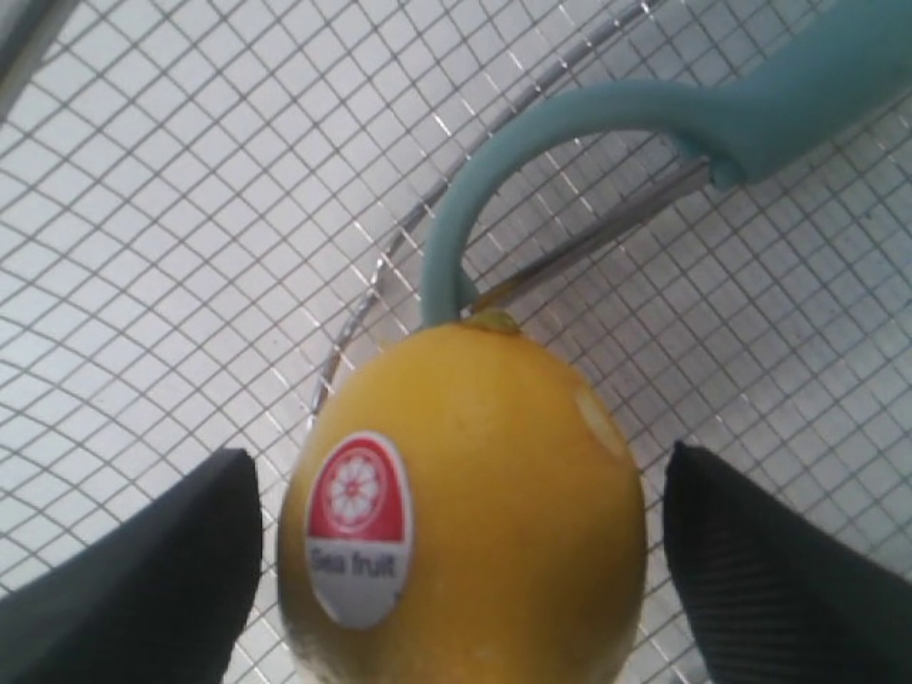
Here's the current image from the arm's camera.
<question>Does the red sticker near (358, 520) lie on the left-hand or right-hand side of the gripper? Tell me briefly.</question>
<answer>Going by the photo, left.</answer>
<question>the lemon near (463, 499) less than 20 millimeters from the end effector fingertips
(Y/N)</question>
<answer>N</answer>
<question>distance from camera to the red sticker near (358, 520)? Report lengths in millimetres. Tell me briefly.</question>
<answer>90 millimeters.</answer>
